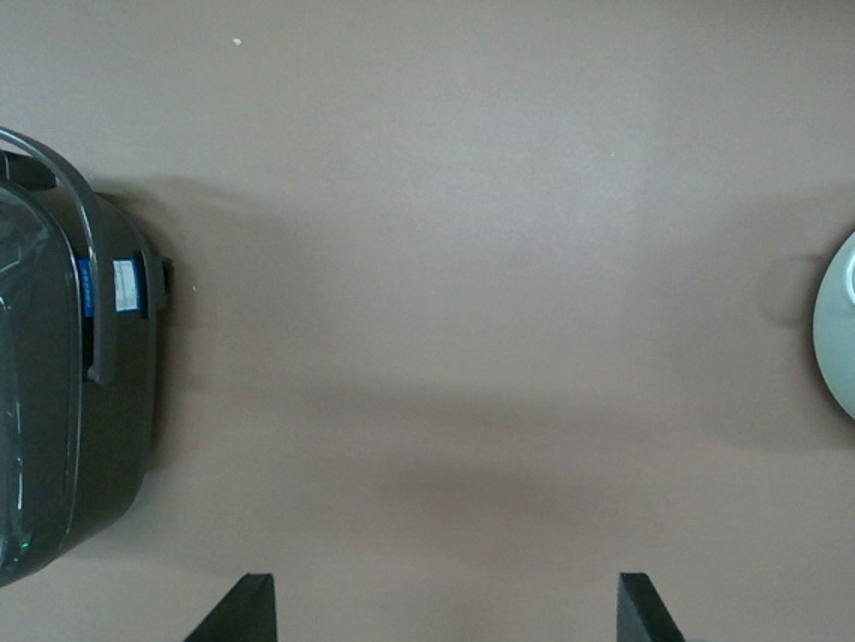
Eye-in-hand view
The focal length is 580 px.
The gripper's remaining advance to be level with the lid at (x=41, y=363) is 27.6 cm.
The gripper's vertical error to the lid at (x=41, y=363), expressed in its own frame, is 4.0 cm up.
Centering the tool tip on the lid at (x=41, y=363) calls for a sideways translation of 32.6 cm left.
